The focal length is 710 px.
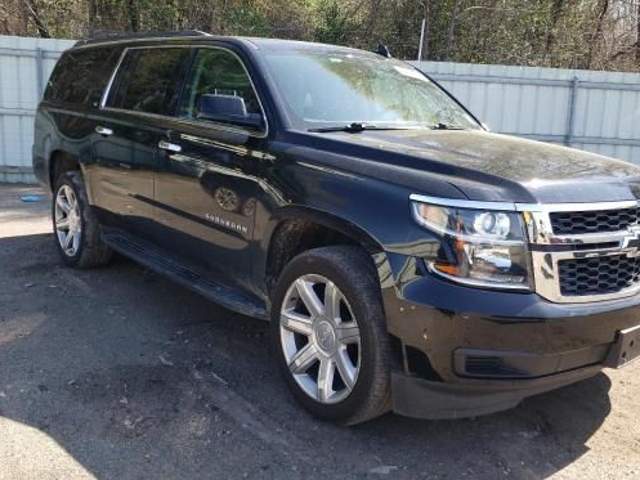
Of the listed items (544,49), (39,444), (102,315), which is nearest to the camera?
(39,444)

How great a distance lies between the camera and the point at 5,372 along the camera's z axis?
13.7 feet

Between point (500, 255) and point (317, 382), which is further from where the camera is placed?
point (317, 382)

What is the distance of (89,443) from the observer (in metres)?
3.41

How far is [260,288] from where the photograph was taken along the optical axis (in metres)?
3.98

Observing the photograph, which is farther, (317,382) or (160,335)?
(160,335)

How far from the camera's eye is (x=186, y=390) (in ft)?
13.0

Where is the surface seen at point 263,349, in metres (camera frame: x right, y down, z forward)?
(-0.36, 0.70, 4.53)

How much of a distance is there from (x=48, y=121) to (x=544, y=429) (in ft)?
17.0

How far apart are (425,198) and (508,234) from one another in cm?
38

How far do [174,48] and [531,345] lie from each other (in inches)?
131

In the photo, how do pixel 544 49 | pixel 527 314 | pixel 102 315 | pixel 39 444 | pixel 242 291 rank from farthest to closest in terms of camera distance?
1. pixel 544 49
2. pixel 102 315
3. pixel 242 291
4. pixel 39 444
5. pixel 527 314

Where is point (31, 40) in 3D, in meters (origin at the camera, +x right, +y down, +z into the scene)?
(-4.36, -3.03, 10.92)

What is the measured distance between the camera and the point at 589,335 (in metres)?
3.01

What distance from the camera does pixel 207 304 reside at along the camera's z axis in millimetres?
5352

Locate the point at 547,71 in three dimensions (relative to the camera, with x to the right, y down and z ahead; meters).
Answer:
(3.56, -2.64, 10.86)

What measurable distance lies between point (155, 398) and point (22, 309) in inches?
74.1

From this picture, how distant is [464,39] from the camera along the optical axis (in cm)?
1368

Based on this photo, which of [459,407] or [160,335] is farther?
[160,335]

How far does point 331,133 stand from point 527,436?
188 cm

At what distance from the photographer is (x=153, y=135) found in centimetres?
484

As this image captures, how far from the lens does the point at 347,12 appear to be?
14.4 metres

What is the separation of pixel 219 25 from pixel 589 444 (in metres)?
12.7
